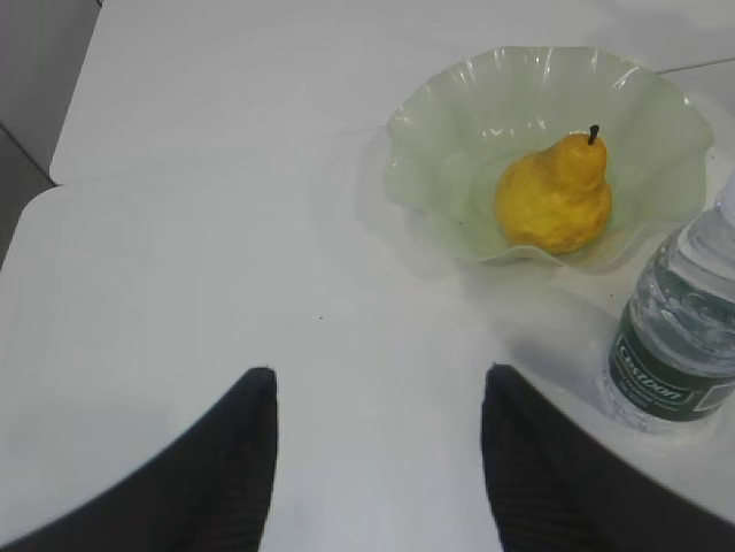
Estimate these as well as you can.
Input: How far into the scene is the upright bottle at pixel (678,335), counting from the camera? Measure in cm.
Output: Approximately 23.8 cm
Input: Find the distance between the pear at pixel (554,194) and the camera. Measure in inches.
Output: Approximately 13.7 in
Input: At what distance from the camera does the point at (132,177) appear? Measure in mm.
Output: Approximately 509 mm
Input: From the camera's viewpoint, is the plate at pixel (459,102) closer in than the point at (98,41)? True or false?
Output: True
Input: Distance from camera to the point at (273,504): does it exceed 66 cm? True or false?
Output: False
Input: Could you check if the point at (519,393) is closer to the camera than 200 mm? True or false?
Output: True
